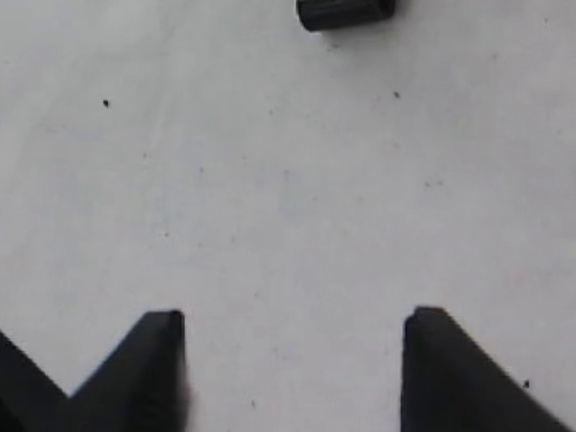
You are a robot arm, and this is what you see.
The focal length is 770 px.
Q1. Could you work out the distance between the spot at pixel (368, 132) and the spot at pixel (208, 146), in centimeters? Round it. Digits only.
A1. 7

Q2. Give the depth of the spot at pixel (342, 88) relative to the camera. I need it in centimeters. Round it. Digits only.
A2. 28

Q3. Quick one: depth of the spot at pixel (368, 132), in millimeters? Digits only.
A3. 276

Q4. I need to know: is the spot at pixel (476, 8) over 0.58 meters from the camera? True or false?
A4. false

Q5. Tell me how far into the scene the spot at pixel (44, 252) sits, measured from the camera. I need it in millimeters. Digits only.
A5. 367

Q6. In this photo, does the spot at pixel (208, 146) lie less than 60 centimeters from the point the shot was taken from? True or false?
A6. true

